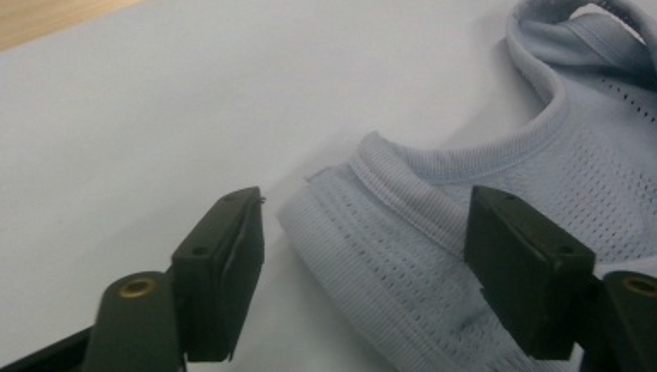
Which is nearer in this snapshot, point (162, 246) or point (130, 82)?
point (162, 246)

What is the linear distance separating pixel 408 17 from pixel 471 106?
0.066m

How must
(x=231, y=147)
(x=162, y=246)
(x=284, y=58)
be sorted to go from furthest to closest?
(x=284, y=58) → (x=231, y=147) → (x=162, y=246)

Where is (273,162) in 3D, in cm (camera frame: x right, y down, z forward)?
(-2.3, -1.0, 15.3)

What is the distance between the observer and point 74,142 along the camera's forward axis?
148 millimetres

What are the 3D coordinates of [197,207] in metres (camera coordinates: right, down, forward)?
(-0.050, 0.008, 0.140)

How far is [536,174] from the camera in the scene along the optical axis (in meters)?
0.157

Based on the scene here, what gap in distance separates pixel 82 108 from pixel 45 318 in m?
0.087

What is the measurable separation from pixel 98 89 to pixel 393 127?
0.435ft

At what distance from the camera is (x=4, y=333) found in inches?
4.45

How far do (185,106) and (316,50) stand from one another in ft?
0.234

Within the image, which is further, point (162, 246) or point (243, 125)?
point (243, 125)

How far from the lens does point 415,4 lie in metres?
0.217

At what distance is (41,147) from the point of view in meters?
0.145

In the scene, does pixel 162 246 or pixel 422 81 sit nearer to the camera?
pixel 162 246

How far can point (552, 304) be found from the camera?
0.228ft

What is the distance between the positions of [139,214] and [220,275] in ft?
0.267

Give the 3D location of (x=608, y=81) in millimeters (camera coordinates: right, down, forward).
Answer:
(145, -54, 191)

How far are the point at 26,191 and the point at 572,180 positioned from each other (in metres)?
0.218

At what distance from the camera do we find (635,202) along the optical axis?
0.154 metres

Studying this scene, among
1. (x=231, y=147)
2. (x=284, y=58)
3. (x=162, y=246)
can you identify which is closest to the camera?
(x=162, y=246)

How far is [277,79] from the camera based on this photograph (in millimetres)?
176

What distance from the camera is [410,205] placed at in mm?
112
